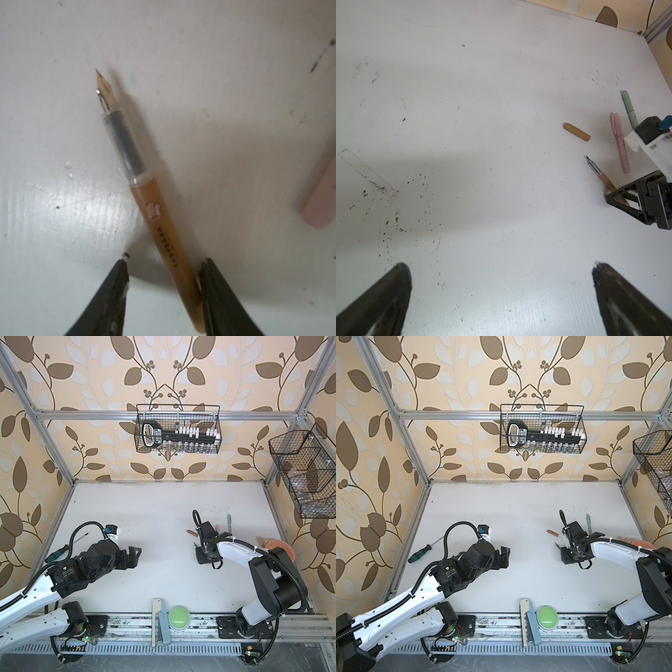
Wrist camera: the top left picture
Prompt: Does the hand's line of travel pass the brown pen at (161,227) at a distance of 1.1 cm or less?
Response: no

